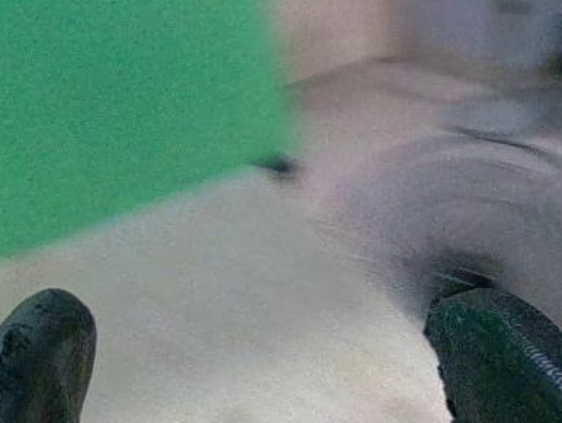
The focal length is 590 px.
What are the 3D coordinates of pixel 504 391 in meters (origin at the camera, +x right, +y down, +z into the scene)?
(0.029, 0.024, 0.080)

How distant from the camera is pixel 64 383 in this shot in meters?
0.082

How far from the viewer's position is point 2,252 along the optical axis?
0.468m

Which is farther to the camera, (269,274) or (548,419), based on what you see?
(269,274)

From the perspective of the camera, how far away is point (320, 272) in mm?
370

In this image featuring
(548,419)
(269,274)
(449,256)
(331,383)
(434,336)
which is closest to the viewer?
(548,419)

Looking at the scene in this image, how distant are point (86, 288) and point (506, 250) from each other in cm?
62.9

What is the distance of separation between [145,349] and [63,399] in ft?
0.894

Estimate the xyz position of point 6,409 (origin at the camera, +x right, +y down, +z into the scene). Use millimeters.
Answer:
(-32, 23, 65)

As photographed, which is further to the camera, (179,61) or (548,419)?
(179,61)

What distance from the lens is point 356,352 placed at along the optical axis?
29.9cm

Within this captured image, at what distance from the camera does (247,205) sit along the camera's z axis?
0.475m

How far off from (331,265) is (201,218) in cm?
14.2

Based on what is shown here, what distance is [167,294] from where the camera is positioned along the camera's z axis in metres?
0.390

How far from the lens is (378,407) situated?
263 mm

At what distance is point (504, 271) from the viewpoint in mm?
858

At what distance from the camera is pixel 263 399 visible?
284 millimetres

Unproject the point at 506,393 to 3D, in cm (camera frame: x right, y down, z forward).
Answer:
(3.0, 2.4, 7.9)

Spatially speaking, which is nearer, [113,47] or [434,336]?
[434,336]

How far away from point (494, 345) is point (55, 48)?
0.419 m

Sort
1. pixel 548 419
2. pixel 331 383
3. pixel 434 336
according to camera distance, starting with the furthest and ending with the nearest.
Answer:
pixel 331 383 → pixel 434 336 → pixel 548 419

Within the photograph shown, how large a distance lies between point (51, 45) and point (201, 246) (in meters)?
0.183

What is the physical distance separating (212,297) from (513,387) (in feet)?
1.006
